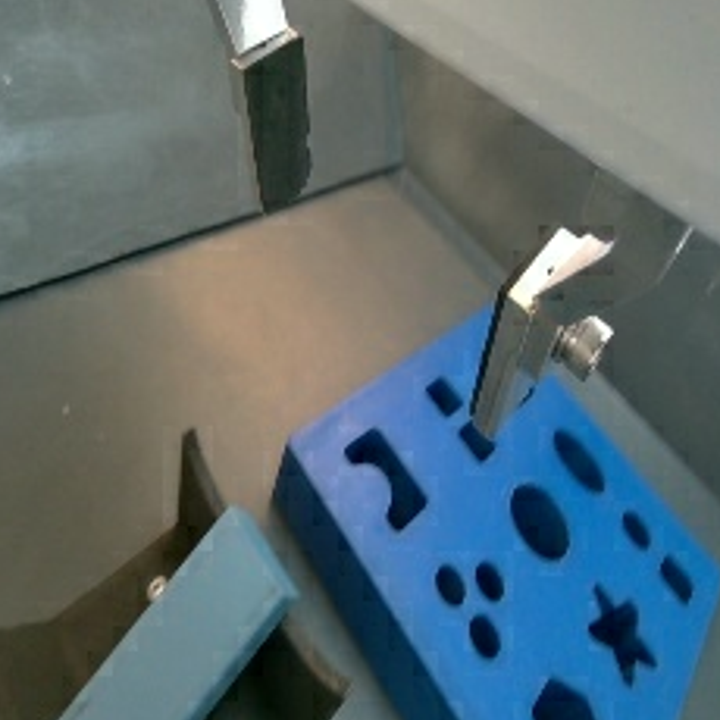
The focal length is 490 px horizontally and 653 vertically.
Tell me how far into the scene the block seen at (176, 643) sits, measured from the camera. Report lengths in centimetres. Roughly is fine. Number only. 20
What depth would a depth sensor at the camera report for the dark bracket seen at (57, 649)? Report lengths in centimetres. Roughly is fine. Number only. 23
Depth check: is the spot at pixel (324, 158) in front of the spot at pixel (621, 608) from the camera's point of view? Return a boolean. false
How far back from the spot at pixel (161, 586) is the spot at pixel (392, 261) along the optical axis? Report lengths in centimetres. Roughly is fine. Number only. 25
please estimate depth for the spot at pixel (483, 524)
Report lengths in centimetres. Roughly is fine. Number only. 30
the depth at the spot at pixel (151, 640)? Report lengths in centimetres. Roughly is fine. Number only. 20
how far between the spot at pixel (151, 640) and the block seen at (176, 643)
Report lengths in centimetres. Roughly is fine. Number only. 1
